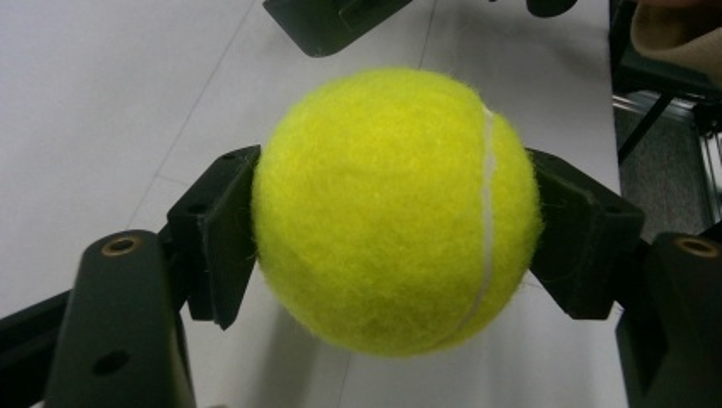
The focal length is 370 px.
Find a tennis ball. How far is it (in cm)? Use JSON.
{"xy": [397, 220], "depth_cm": 5.8}
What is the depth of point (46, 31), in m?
0.168
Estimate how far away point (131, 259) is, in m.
0.069
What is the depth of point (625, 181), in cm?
108.0
